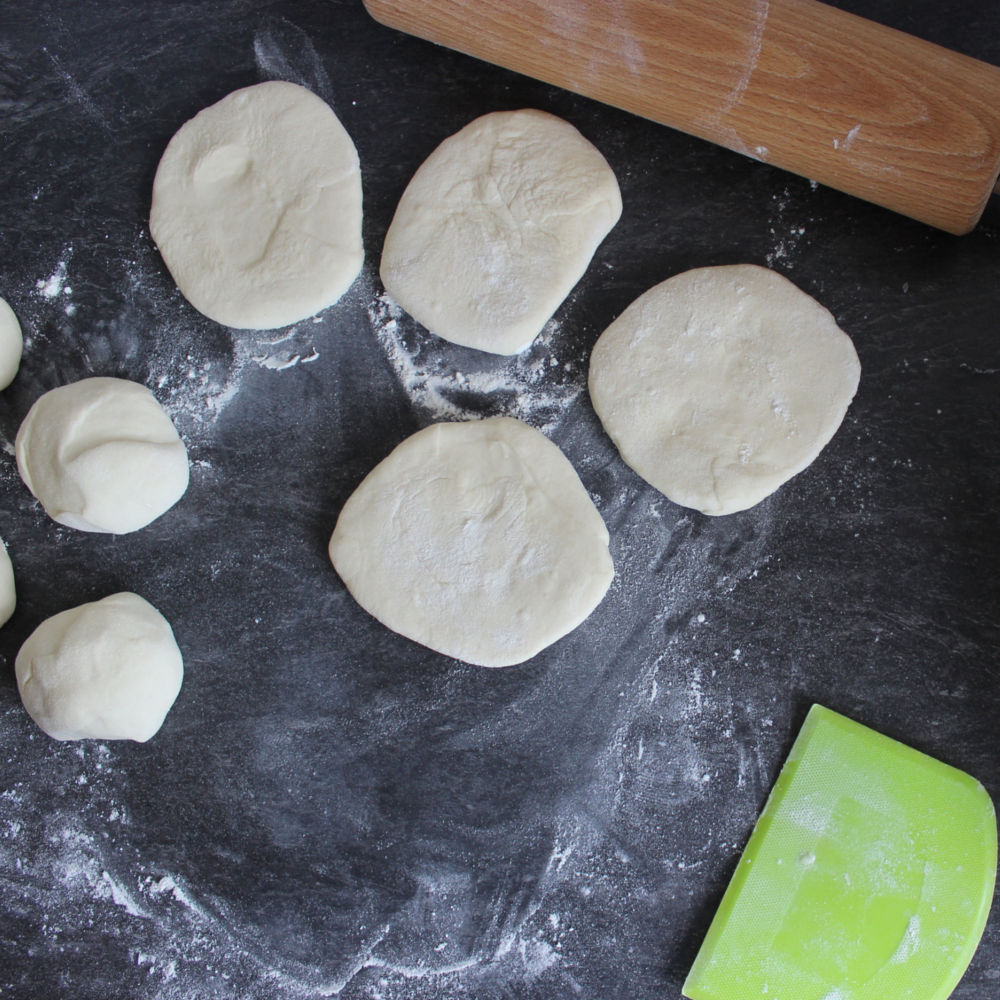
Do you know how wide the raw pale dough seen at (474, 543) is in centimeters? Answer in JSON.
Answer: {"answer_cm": 10.0}
